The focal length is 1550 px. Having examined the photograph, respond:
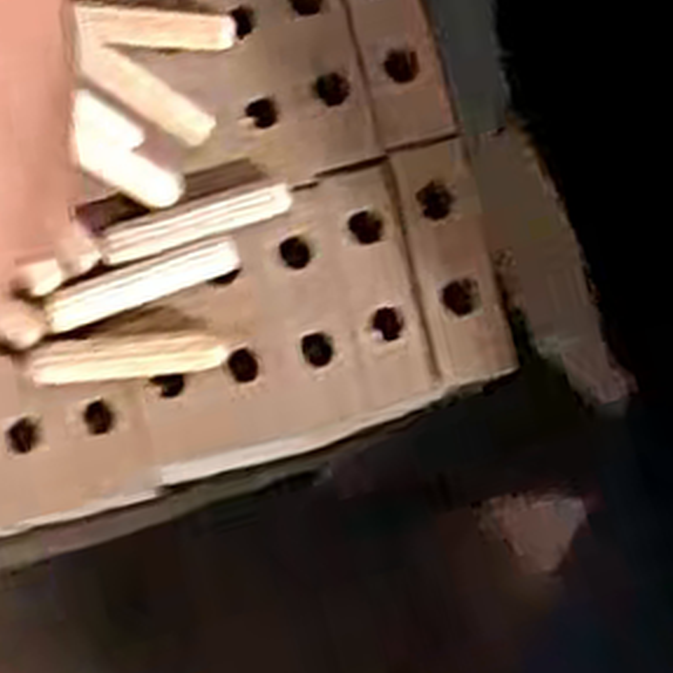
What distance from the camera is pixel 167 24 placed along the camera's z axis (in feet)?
1.051

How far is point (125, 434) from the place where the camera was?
1.042 ft

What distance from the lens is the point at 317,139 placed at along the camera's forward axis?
327 millimetres

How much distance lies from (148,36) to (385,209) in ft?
0.203

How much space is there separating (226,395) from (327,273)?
3.3 cm

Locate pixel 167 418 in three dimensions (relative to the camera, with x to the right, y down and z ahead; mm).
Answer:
(-35, 17, 319)

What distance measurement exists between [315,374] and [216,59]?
0.227ft

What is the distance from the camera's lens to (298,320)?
324 mm

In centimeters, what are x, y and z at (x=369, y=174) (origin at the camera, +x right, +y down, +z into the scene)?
(0.7, -3.4, 32.6)

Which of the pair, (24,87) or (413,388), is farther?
(413,388)

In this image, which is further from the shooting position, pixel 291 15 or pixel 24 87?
pixel 291 15

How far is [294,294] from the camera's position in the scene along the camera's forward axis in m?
0.324

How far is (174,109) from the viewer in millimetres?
321

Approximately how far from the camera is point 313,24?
329mm

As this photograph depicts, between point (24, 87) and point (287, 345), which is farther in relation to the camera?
point (287, 345)

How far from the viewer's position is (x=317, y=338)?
325 millimetres

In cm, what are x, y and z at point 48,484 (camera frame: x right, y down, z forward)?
(-5.8, 3.0, 31.4)

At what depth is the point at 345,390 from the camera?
0.324 m

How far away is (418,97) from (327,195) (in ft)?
0.096

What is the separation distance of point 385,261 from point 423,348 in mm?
20
